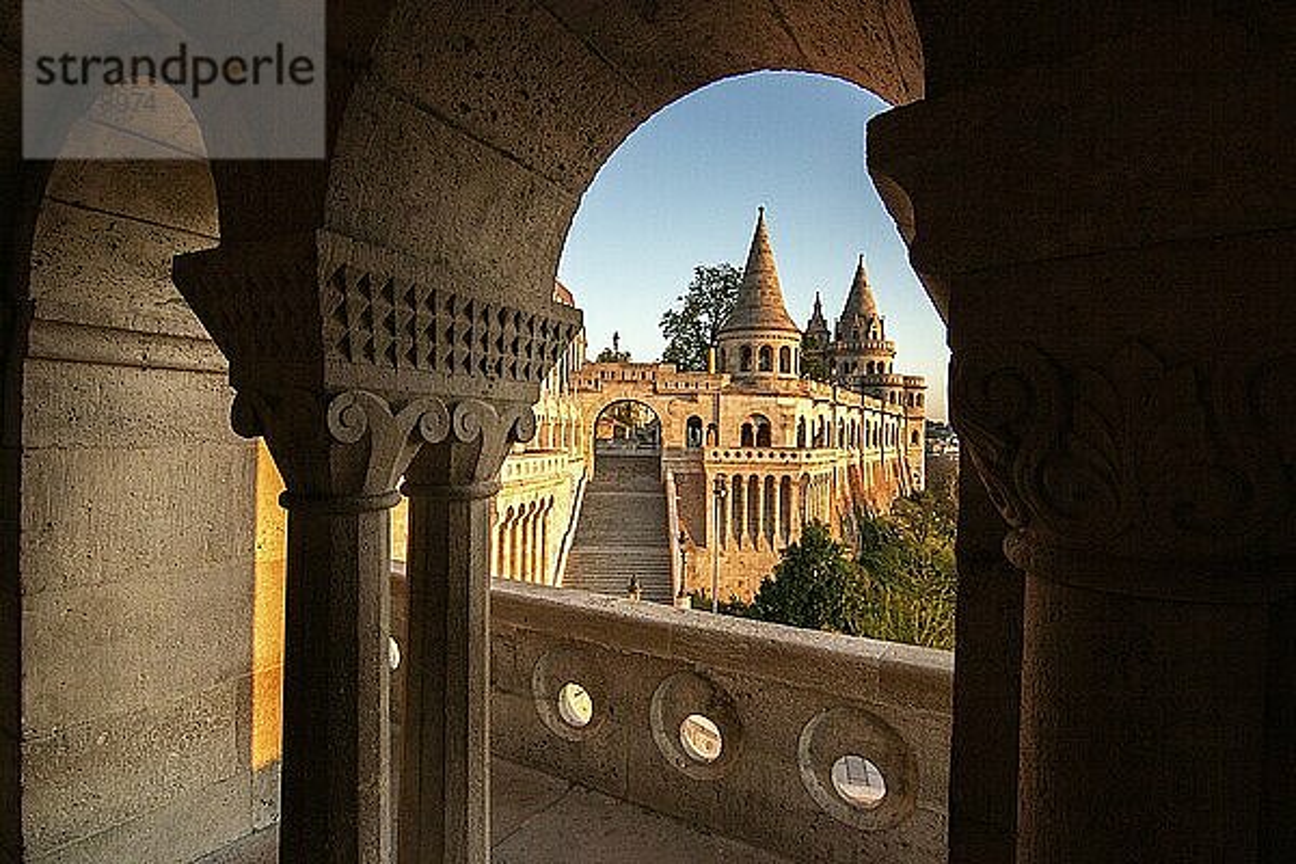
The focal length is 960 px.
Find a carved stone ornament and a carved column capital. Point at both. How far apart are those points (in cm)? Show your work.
Carved stone ornament: pixel (368, 322), depth ~ 223.6 cm
Carved column capital: pixel (340, 441), depth ~ 219.6 cm
Difference across the image ~ 28.1 cm
Depth difference = 223.6 - 219.6 = 4.0 cm
Straight-line distance = sqrt(difference across the image**2 + depth difference**2) = sqrt(28.1**2 + 4.0**2) = 28.4 cm
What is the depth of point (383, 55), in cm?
205.8
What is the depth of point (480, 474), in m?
2.590
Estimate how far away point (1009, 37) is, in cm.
143.1
